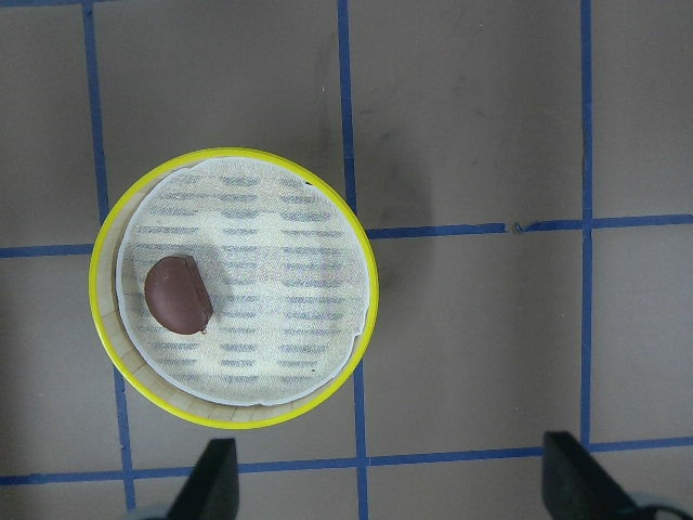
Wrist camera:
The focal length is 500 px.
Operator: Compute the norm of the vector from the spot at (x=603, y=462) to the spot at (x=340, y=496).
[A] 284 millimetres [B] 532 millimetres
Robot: [A] 284 millimetres
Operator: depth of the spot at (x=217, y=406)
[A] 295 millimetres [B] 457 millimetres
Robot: [B] 457 millimetres
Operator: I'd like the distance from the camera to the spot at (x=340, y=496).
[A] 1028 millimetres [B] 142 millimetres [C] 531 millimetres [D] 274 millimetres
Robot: [C] 531 millimetres
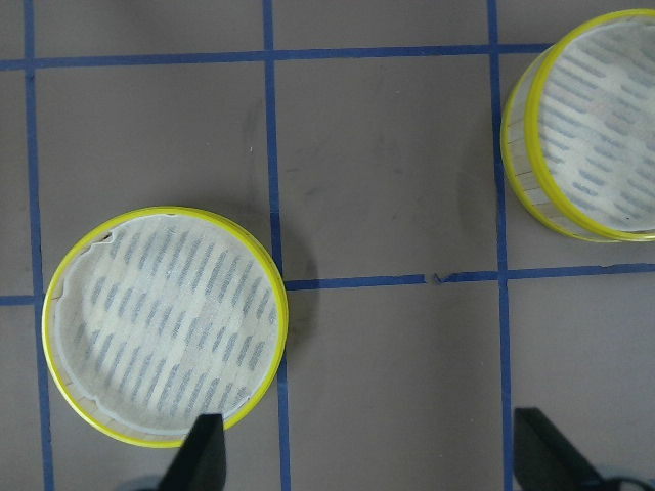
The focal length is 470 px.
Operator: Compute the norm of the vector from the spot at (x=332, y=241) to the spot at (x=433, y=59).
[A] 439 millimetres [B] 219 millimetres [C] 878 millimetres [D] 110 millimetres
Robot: [B] 219 millimetres
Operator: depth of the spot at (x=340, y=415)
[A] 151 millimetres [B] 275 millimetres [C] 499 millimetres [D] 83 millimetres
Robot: [C] 499 millimetres
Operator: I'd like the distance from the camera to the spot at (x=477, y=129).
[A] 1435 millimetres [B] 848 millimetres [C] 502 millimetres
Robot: [C] 502 millimetres
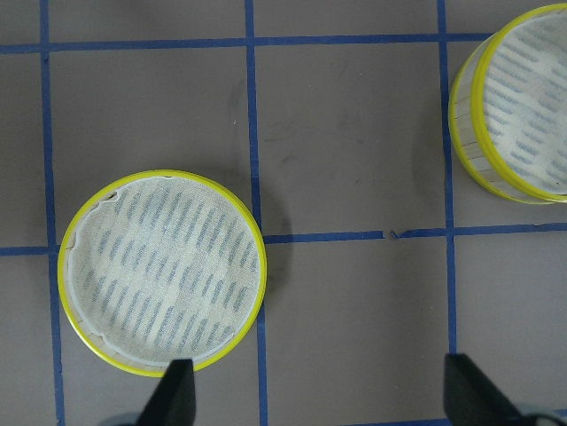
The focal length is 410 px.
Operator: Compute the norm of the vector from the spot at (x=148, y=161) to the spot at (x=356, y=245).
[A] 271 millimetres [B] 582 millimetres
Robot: [A] 271 millimetres
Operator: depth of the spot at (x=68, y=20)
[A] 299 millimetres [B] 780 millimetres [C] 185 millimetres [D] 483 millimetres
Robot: [D] 483 millimetres
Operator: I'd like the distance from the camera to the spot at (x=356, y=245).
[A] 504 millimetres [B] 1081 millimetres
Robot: [A] 504 millimetres
